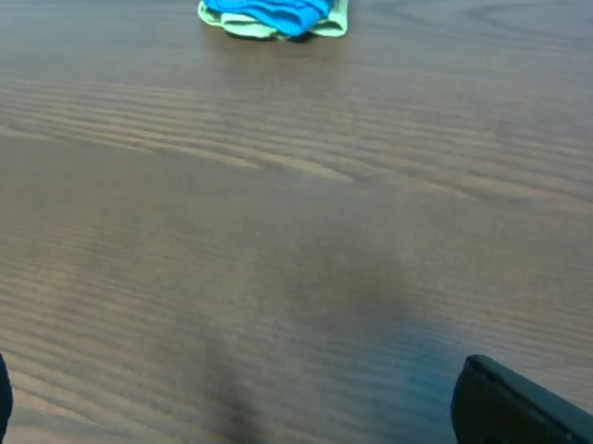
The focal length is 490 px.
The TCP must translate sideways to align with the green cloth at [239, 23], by 0.010m right.
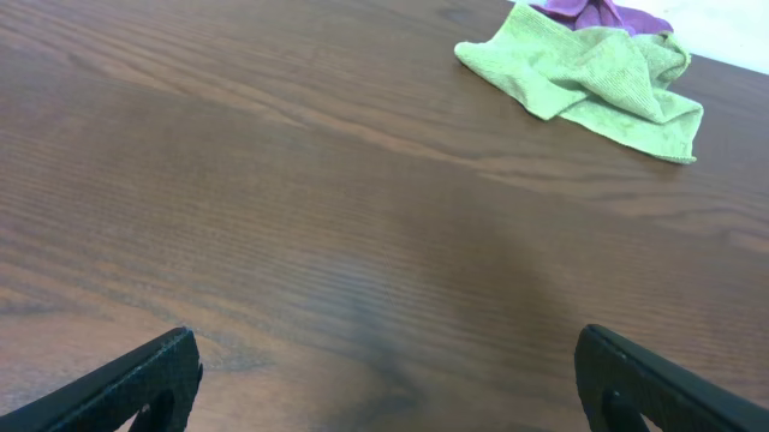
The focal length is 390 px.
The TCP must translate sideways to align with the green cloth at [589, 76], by 0.199m right.
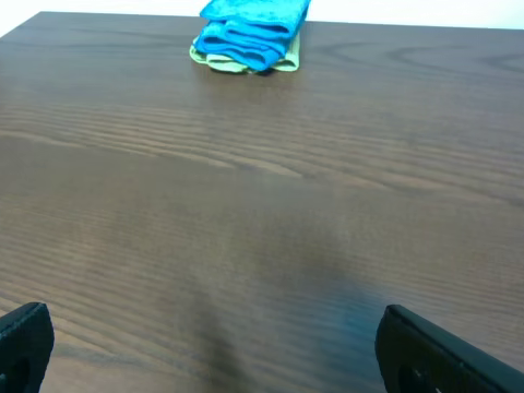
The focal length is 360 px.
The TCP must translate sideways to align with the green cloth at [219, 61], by 0.010m right.
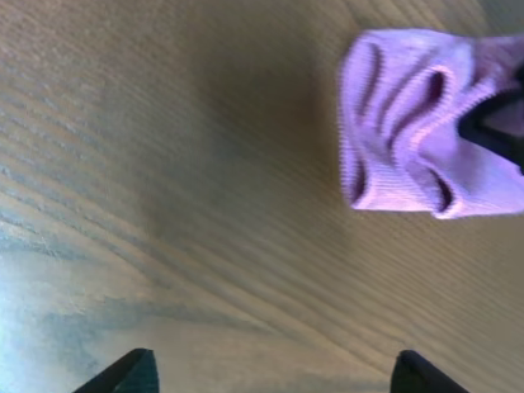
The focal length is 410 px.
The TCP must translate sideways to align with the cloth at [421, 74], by 0.088m right.
